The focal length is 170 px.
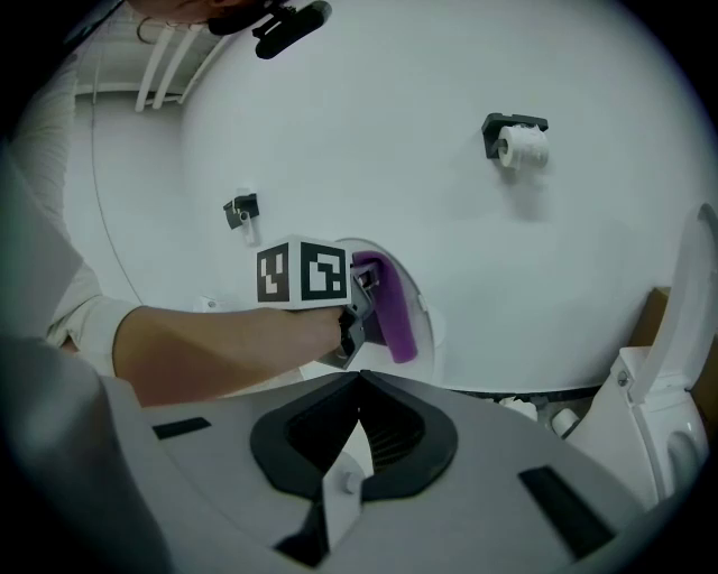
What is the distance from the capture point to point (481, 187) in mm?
372

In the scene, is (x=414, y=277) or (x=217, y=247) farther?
(x=217, y=247)

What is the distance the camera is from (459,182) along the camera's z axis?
1.285 ft

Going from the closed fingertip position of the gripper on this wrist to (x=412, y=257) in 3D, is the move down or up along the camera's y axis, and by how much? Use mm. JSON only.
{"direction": "up", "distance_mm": 160}

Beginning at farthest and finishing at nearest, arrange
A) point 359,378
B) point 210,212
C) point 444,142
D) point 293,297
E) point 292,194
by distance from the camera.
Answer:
point 210,212, point 292,194, point 444,142, point 293,297, point 359,378

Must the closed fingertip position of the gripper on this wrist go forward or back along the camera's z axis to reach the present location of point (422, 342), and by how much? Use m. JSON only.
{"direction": "forward", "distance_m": 0.196}

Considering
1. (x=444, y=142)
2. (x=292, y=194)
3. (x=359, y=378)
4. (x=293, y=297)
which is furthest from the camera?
(x=292, y=194)

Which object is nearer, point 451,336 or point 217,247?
point 451,336

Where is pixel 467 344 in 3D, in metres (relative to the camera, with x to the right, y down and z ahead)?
(0.405, 0.210, 0.569)

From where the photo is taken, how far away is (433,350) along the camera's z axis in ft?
0.975

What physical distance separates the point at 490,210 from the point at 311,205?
60.7 centimetres

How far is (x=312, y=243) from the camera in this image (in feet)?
0.476

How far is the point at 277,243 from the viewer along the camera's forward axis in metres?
0.141

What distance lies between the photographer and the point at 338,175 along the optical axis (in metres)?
0.513

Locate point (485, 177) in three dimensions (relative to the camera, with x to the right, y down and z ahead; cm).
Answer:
(34.5, -31.4, 35.7)

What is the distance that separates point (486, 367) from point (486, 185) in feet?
2.182

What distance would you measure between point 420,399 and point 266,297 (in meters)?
0.148

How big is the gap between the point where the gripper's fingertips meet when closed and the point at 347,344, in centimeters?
9.9

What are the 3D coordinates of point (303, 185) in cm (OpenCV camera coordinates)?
(-22.3, -40.5, 57.4)

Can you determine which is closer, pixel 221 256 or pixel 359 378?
pixel 359 378

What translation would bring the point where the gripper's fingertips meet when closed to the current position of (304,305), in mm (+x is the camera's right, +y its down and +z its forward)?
(-41, -40, 31)

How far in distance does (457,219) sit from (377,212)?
0.809 feet

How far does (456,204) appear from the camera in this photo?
421mm

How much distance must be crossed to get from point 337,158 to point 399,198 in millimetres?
263

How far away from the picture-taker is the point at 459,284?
0.504 m

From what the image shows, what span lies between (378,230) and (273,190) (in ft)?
1.698

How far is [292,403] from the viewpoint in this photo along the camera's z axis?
66 millimetres
